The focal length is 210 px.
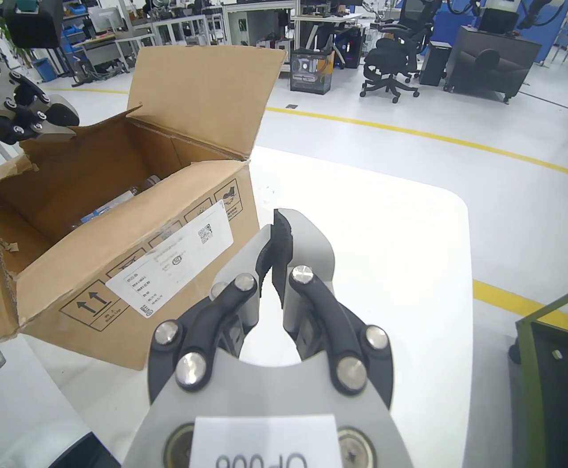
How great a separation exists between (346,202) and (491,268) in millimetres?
1080

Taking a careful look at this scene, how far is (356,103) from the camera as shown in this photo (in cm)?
228.3

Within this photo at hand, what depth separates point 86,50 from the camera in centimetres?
361.2

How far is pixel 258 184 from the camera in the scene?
0.473 meters

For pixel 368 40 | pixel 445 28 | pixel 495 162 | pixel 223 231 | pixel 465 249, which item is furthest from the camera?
pixel 368 40

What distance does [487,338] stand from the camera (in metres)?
0.757

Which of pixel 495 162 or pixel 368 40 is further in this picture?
pixel 368 40

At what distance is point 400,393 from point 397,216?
0.892ft

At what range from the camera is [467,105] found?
2159 mm

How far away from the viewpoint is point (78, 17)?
3631mm

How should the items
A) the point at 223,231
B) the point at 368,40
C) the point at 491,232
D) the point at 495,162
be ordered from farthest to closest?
1. the point at 368,40
2. the point at 495,162
3. the point at 491,232
4. the point at 223,231

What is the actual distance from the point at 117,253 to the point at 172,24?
5.642 metres

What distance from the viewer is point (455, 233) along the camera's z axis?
34.7cm

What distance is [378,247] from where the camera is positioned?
1.125 feet

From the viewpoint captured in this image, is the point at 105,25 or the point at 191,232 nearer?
the point at 191,232

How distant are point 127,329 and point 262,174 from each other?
385 mm

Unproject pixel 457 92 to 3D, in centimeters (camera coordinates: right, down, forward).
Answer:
(225.0, -166.0, 243.0)

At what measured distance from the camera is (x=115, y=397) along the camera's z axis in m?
0.230

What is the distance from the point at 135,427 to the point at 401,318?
13.17 inches

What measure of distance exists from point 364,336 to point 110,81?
5.622 meters

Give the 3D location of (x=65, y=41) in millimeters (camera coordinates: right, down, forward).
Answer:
(-4109, -3626, 3658)

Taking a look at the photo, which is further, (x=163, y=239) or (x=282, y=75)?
(x=282, y=75)

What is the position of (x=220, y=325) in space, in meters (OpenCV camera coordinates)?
(-0.019, 0.033, 0.071)
